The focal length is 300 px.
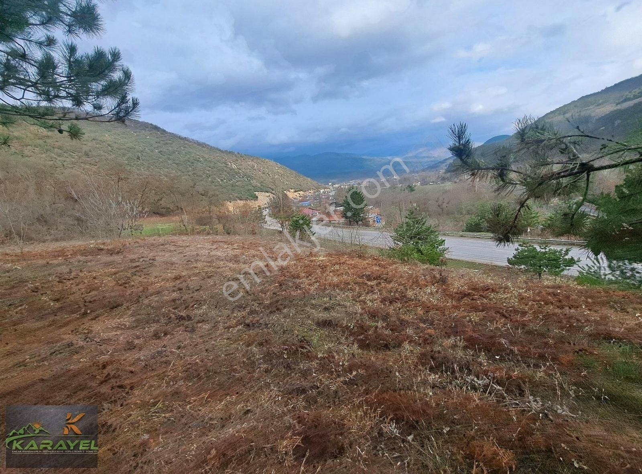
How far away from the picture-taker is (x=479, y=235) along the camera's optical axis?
64.2 feet

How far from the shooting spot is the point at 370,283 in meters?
4.69

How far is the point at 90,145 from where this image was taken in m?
26.2

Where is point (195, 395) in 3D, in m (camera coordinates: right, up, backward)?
(-0.93, -1.16, -2.19)

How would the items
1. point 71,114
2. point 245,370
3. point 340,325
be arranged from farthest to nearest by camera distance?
point 71,114, point 340,325, point 245,370

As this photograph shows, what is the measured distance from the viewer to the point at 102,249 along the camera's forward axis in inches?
358

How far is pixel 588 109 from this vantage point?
3.09m

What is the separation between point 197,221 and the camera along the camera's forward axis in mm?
15906

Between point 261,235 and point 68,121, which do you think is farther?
point 261,235

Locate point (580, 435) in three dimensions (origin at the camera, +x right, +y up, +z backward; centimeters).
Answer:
(134, -102, -154)

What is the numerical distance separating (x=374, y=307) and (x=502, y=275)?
3733 mm

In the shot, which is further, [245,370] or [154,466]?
[245,370]

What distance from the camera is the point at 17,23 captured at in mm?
2887

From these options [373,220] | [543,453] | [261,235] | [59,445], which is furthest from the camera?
[373,220]

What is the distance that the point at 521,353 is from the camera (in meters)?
2.37

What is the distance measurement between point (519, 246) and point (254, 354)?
10.8m

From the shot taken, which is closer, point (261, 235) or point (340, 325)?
point (340, 325)

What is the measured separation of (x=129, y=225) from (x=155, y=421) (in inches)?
541

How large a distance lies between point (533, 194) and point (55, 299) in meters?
6.70

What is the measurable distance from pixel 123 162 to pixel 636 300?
30779mm

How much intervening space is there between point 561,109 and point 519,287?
2276 millimetres

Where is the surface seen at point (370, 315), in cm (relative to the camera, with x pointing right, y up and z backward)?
(58, -91, -346)

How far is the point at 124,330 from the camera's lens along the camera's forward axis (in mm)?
3469
